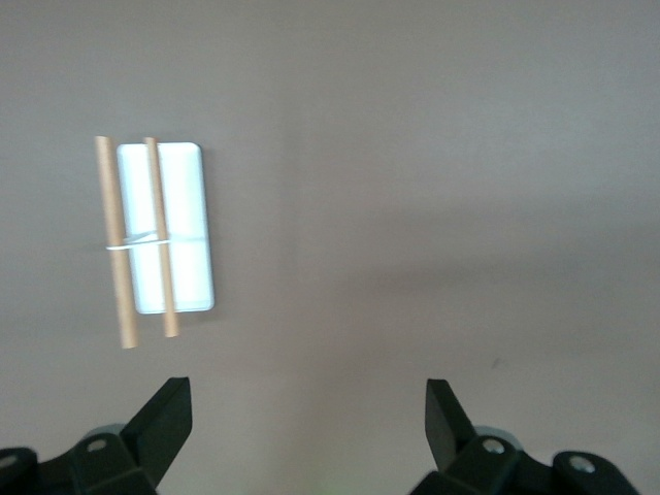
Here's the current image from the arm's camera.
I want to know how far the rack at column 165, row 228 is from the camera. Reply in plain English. In camera coordinates, the rack at column 165, row 228 has a depth of 19in.
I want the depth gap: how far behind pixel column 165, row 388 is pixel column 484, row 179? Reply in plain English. The range offset of pixel column 484, row 179 beyond pixel column 165, row 388 is 18in.
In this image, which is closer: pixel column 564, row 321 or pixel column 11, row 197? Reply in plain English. The nearer to the camera, of pixel column 564, row 321 and pixel column 11, row 197, is pixel column 11, row 197.
